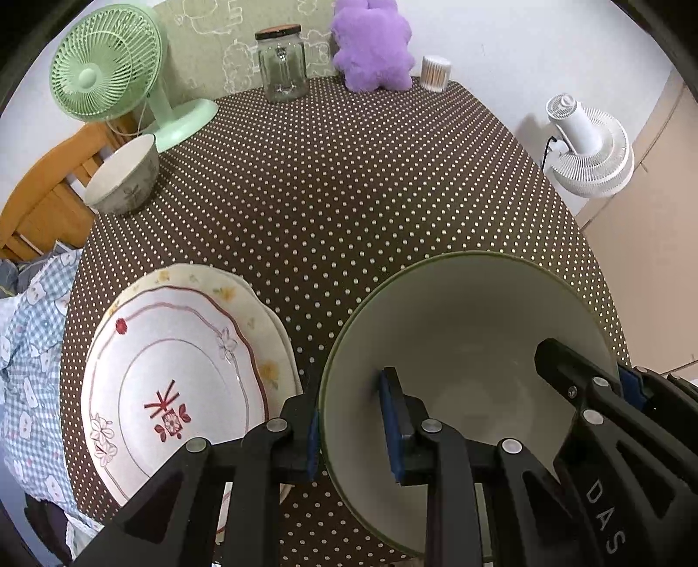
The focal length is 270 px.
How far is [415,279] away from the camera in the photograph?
0.366ft

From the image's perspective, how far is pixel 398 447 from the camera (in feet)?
0.230

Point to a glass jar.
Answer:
(282, 63)

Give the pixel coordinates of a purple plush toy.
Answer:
(373, 44)

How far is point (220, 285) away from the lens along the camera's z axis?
0.542 ft

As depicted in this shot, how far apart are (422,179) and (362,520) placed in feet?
0.951

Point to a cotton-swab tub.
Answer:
(436, 72)

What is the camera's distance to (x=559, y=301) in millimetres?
96

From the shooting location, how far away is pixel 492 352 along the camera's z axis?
4.88 inches

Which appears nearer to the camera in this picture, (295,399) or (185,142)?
(295,399)

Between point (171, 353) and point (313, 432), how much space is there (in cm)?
14.3

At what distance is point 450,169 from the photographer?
26.9cm

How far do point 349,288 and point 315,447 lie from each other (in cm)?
14.7

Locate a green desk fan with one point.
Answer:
(109, 74)

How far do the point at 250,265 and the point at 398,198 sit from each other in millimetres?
154

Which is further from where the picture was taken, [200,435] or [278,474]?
[200,435]

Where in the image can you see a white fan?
(589,144)

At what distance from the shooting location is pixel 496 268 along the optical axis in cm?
10.8

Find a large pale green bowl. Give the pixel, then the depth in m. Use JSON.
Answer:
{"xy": [471, 332], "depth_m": 0.125}

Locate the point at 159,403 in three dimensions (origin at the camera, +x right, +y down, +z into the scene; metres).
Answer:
(-0.139, 0.073, 0.148)

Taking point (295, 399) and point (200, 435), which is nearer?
point (295, 399)

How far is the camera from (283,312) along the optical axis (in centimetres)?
20.2

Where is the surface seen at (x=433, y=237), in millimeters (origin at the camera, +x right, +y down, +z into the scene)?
(75, -59, 230)
